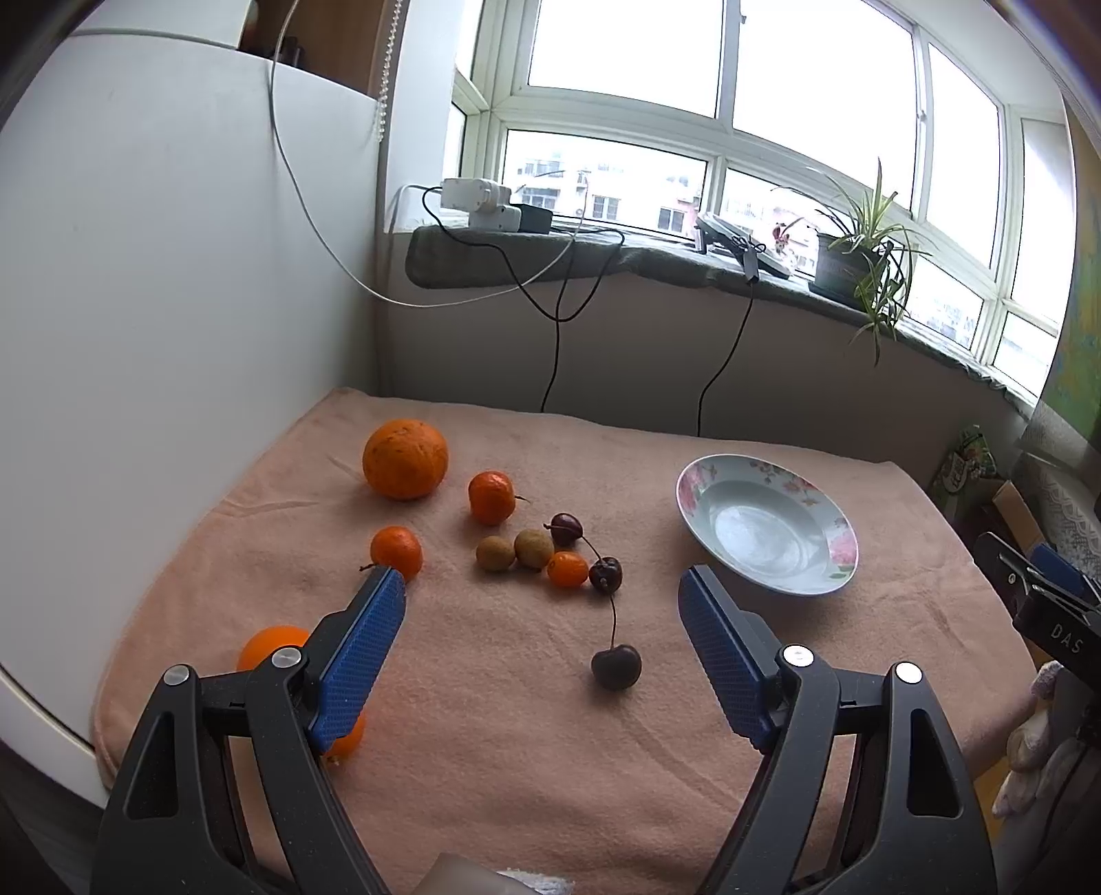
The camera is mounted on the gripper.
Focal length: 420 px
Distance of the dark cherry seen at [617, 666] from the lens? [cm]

about 20.9 cm

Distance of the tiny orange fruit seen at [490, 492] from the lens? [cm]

about 31.3 cm

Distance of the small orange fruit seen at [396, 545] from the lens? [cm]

about 25.5 cm

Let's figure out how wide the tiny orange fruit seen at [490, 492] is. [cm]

about 3.5 cm

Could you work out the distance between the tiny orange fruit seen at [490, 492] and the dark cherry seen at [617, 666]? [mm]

about 158 mm

